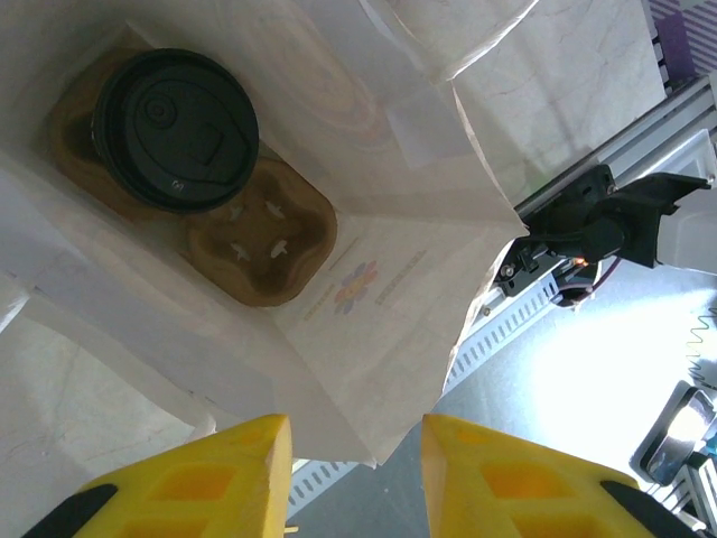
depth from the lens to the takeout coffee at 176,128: 0.23m
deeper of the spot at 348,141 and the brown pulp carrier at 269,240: the brown pulp carrier at 269,240
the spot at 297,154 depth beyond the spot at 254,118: 0.07m
